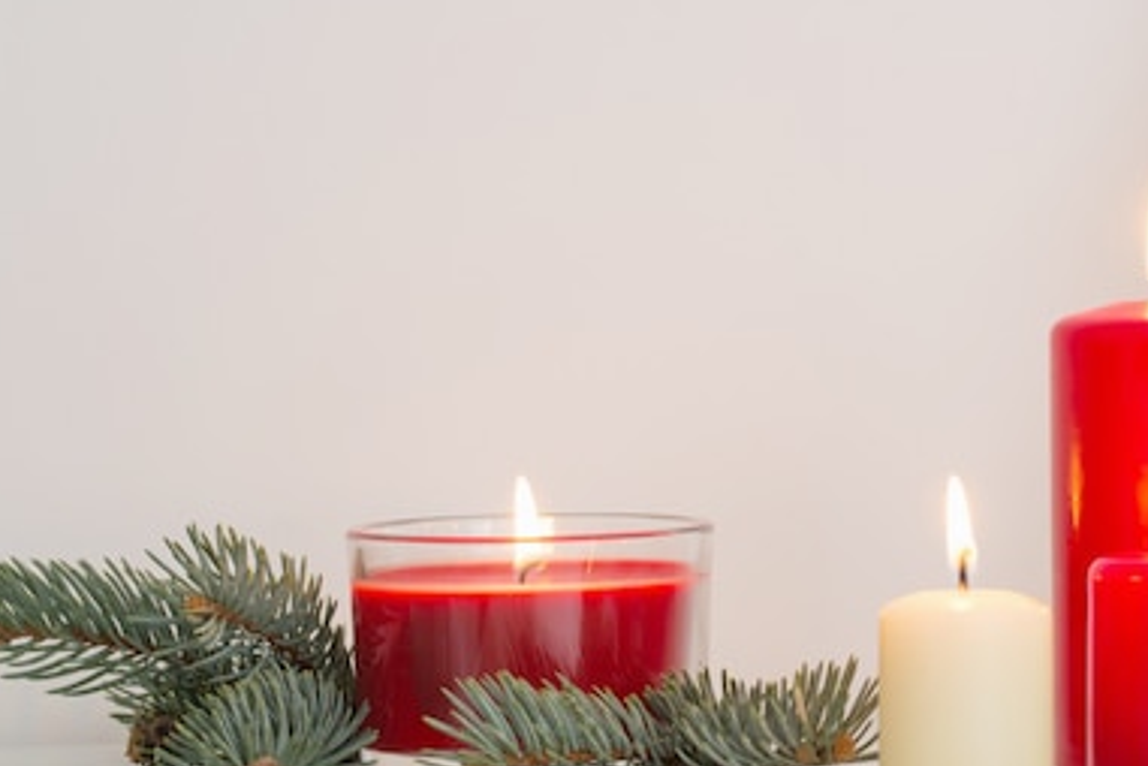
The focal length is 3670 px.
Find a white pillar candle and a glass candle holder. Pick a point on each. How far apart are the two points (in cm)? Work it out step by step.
White pillar candle: at (962, 704), depth ≈ 103.2 cm
Glass candle holder: at (519, 607), depth ≈ 110.3 cm
Difference in the image plane ≈ 13.3 cm
Depth difference = 110.3 − 103.2 = 7.1 cm
Straight-line distance = √(difference in the image plane² + depth difference²) = √(13.3² + 7.1²) = 15.1 cm
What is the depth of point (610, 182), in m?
1.317
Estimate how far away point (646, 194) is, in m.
1.319
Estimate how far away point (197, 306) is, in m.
1.286
